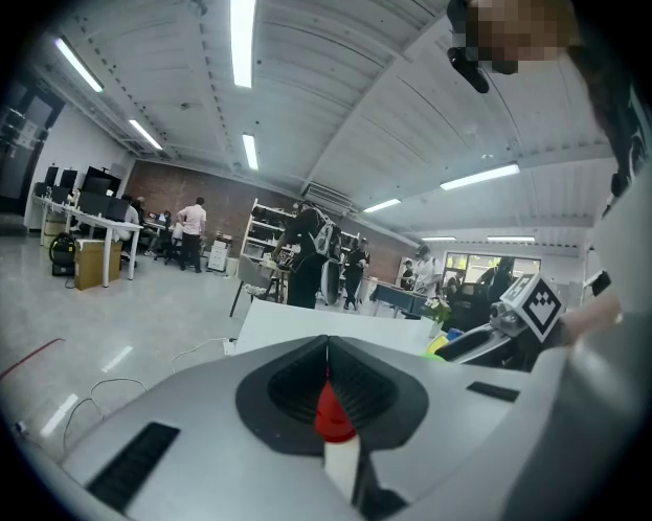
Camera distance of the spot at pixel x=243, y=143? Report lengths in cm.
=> About 259.5 centimetres
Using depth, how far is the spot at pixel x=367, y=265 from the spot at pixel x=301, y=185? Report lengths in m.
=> About 2.742 metres
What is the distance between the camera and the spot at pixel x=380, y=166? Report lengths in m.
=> About 2.576 metres
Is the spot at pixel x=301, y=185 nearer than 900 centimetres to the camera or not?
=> Yes
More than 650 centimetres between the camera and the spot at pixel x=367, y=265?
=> No
